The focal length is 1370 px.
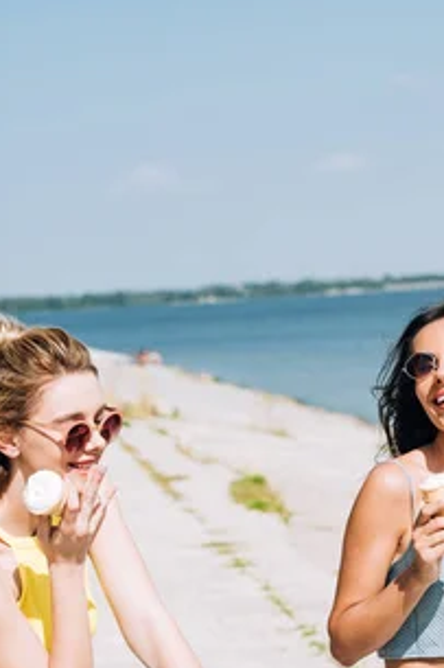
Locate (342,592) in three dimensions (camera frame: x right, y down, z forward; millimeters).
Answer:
(264, 567, 2963)

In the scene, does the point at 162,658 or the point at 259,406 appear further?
the point at 259,406

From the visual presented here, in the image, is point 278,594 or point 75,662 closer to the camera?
point 75,662

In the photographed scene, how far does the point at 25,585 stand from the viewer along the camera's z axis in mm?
2874

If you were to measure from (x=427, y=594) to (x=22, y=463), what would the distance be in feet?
3.02

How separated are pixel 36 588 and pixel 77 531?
0.30m

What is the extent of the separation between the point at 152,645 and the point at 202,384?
156 feet

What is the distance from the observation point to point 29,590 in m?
2.87

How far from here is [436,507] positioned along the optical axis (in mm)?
2687

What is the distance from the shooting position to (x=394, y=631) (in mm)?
2886

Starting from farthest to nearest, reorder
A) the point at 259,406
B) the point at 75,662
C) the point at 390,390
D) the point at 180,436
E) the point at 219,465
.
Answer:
the point at 259,406, the point at 180,436, the point at 219,465, the point at 390,390, the point at 75,662

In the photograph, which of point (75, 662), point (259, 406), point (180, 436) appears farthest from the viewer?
point (259, 406)

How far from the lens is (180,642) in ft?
9.83

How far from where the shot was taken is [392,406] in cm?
334

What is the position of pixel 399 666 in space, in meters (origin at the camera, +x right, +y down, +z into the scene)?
(0.39, 0.74, 2.97)

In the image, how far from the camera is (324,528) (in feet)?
48.2

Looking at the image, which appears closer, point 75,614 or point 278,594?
point 75,614

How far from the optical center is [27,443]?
114 inches

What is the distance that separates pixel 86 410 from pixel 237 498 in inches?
506

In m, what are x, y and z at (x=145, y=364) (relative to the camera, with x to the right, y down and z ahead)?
(-3.29, 1.34, 59.17)

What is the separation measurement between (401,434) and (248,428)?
2576 centimetres

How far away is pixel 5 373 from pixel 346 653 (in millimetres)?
964

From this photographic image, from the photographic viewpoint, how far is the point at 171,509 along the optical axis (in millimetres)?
14329
